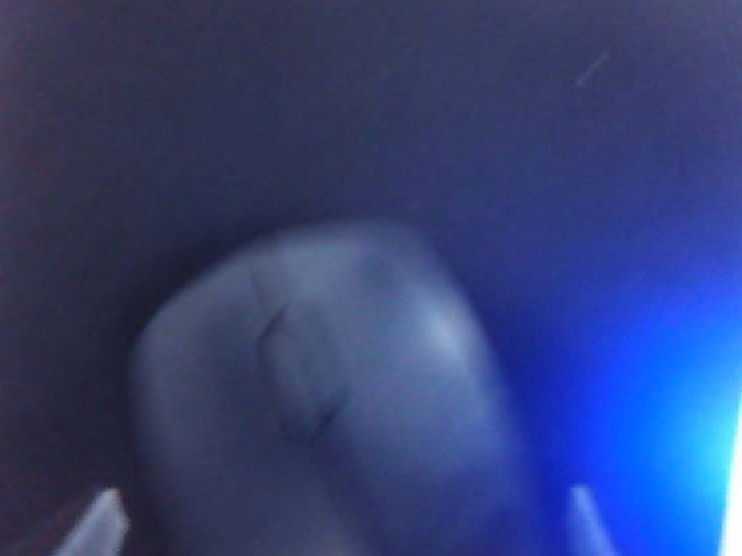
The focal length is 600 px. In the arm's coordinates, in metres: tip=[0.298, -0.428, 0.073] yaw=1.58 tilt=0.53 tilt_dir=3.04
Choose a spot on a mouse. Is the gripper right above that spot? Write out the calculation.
Mouse: pixel (324, 424)
Where the gripper would land: (342, 474)
Error right in the image ~ -0.003 m
Error up in the image ~ 0.008 m
Image right, in the arm's axes = (cos(yaw), sin(yaw)) = (cos(1.58), sin(1.58)) = (-0.009, 1.000)
Image up, in the arm's axes = (-sin(yaw), cos(yaw)) = (-1.000, -0.009)
Move = error right * image right + error up * image up = -0.003 * (-0.009, 1.000) + 0.008 * (-1.000, -0.009) = (-0.008, -0.003) m
New position = tip + move = (0.298, -0.428) + (-0.008, -0.003) = (0.290, -0.431) m
Distance to move = sqrt((-0.008)**2 + (-0.003)**2) = 0.009 m
Lined up (within 0.02 m)? 0.009 < 0.02, so yes
